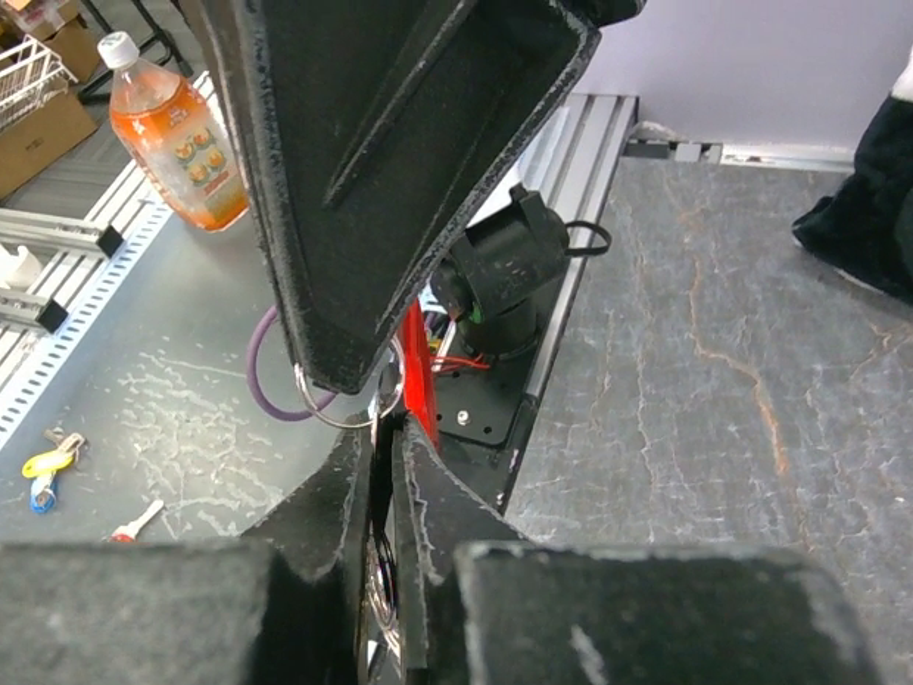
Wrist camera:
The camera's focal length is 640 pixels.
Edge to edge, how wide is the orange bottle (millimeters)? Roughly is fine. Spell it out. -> eighty-six millimetres
